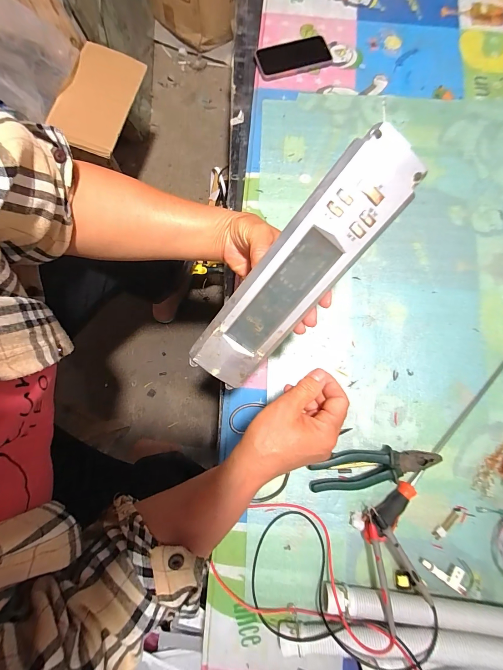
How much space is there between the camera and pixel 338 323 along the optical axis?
19.93 inches

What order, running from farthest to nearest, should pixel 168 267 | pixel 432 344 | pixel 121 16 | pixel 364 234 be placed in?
pixel 121 16
pixel 168 267
pixel 432 344
pixel 364 234

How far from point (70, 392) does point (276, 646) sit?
26.32 inches

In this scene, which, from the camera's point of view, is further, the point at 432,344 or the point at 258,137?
the point at 258,137

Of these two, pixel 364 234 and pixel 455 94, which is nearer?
pixel 364 234

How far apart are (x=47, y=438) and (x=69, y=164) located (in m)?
0.265

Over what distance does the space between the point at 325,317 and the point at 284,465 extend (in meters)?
0.302

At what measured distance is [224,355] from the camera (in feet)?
1.043

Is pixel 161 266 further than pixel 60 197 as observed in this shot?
Yes

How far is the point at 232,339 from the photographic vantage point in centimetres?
31.3

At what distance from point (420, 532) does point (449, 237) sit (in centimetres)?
49.7

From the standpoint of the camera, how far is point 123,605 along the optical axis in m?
0.234

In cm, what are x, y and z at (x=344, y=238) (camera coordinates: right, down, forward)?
(8.4, -8.7, 26.6)

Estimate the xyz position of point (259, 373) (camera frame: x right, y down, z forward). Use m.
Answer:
(0.013, 0.064, 0.490)

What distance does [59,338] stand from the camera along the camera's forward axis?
11.89 inches

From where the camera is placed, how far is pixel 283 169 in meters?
0.569

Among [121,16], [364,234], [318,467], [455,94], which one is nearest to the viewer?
[364,234]

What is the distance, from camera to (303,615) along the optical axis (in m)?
0.425

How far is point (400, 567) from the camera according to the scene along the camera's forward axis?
0.433 m

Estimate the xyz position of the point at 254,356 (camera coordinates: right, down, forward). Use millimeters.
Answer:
(4, 23, 319)

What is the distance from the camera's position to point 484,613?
15.64 inches

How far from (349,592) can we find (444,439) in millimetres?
266

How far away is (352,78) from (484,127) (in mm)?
282
